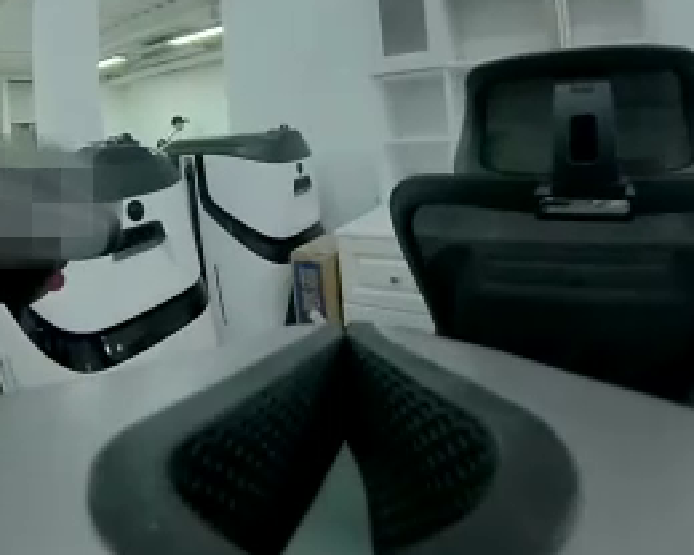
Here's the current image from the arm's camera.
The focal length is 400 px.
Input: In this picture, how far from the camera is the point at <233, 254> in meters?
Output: About 1.5 metres
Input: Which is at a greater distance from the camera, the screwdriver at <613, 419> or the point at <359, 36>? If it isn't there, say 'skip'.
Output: skip
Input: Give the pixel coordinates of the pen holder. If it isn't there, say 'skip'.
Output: skip
